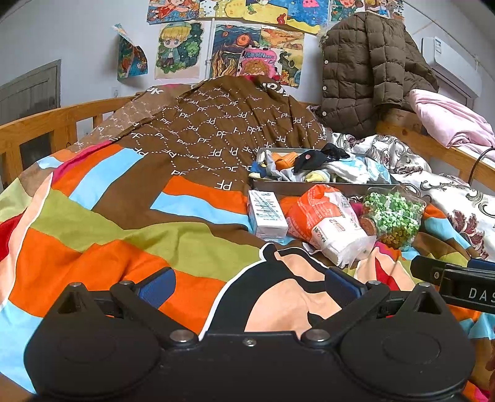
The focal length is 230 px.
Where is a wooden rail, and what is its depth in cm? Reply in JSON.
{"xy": [66, 121], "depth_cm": 45.8}
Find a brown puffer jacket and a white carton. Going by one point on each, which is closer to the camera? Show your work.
Brown puffer jacket: pixel (373, 62), depth ~ 70.9 cm
White carton: pixel (267, 219), depth ~ 37.9 cm
Compare the depths: 37.9 < 70.9
Answer: white carton
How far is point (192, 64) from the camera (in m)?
1.075
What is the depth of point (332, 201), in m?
0.365
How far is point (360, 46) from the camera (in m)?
0.735
